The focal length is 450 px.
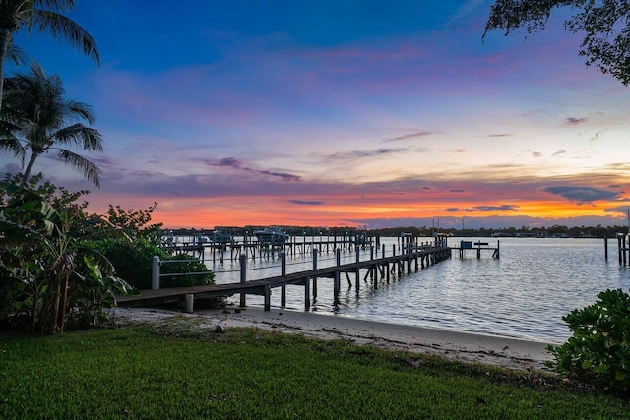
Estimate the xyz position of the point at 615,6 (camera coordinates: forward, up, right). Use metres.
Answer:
(8.37, 3.75, 5.54)

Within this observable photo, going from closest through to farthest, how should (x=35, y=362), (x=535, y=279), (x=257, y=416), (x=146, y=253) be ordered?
(x=257, y=416), (x=35, y=362), (x=146, y=253), (x=535, y=279)

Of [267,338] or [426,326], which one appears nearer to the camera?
[267,338]

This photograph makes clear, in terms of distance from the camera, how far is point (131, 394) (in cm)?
517

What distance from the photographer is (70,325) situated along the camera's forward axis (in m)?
8.77

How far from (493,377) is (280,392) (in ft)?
10.5

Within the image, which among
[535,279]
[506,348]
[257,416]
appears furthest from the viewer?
[535,279]

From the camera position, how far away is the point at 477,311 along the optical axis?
19.3 metres

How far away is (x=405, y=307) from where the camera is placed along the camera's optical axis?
20484mm

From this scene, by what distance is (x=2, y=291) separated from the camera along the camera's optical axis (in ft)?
25.4

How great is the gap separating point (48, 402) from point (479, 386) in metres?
5.11

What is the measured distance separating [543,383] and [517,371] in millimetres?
754

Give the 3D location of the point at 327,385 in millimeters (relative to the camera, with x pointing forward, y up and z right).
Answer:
(5613, -2164, 152)

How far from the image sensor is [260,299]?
834 inches

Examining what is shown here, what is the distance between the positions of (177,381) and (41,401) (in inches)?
57.0

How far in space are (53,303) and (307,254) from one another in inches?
2189

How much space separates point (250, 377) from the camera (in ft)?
19.2

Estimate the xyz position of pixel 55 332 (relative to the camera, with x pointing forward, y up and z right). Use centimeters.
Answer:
(825, -223, -471)

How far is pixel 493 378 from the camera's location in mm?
6422

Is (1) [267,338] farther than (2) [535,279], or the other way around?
(2) [535,279]

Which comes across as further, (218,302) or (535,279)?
(535,279)

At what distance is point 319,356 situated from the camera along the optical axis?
7125mm

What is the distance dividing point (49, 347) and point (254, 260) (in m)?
42.5
